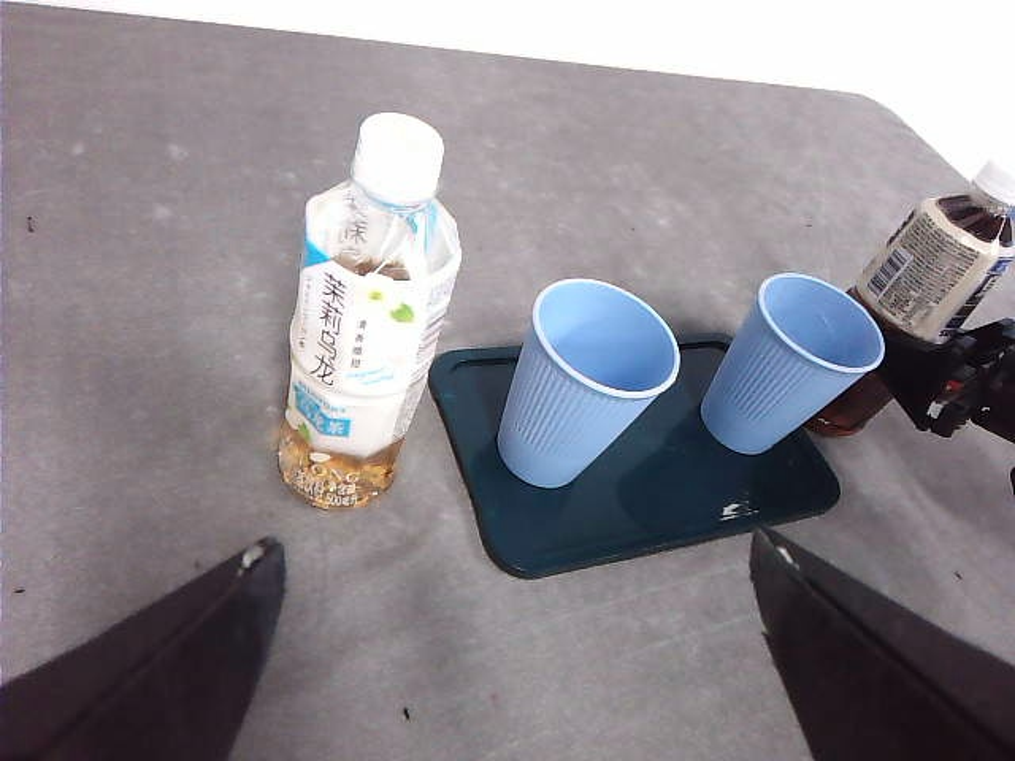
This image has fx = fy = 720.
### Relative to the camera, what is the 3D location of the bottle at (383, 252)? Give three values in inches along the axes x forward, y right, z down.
(10.5, -2.0, -1.9)

